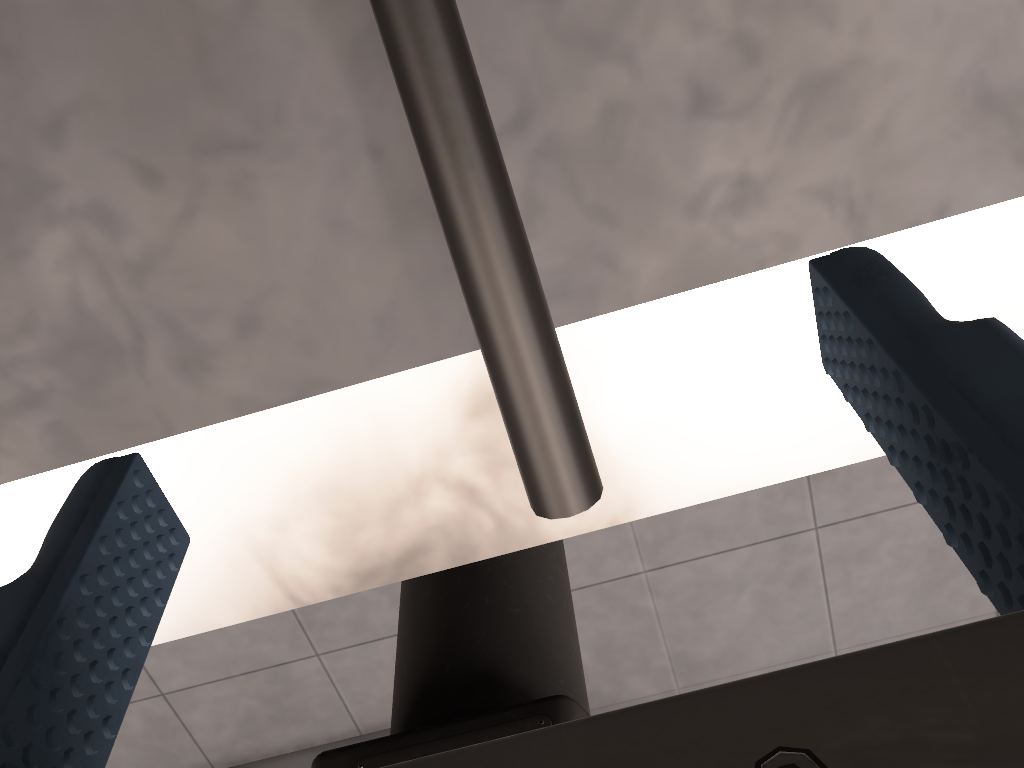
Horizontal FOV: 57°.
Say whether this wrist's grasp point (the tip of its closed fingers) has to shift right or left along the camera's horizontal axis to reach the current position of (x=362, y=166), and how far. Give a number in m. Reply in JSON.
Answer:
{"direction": "left", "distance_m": 0.044}

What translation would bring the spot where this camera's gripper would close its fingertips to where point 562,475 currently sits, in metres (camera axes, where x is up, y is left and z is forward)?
(-0.022, -0.019, 0.106)

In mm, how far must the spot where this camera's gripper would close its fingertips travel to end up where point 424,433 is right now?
219

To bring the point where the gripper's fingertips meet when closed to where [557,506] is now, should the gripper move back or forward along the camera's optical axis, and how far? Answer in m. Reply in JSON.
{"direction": "forward", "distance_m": 0.110}

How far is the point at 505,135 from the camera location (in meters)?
0.310

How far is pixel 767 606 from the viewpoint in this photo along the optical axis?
5.503ft

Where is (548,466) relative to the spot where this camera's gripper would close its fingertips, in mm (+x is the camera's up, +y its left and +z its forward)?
(-19, -15, 105)

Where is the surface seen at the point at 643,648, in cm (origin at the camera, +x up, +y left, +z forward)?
(-48.2, -24.0, 171.3)

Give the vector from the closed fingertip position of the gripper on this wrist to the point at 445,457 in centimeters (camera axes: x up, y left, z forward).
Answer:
(-2.6, 2.1, 22.2)

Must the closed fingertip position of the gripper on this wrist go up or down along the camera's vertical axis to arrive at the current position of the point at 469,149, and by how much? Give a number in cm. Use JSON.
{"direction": "up", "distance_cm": 6.0}

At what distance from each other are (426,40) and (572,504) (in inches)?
5.05

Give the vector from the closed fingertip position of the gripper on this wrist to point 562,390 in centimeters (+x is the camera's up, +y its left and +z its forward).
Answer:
(0.2, -1.9, 10.0)

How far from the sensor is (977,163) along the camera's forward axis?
0.323 metres

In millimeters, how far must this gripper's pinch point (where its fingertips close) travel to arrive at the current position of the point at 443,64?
102

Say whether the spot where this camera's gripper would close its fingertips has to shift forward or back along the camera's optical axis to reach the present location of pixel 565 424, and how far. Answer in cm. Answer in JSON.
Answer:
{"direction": "forward", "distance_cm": 10.2}

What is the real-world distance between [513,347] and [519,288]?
0.016m

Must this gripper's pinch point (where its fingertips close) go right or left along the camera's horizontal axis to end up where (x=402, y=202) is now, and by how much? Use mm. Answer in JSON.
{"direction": "left", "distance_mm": 32}

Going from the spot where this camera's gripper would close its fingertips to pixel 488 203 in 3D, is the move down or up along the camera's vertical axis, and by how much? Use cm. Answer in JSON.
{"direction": "up", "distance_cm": 4.8}

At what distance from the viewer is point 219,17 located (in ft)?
0.943
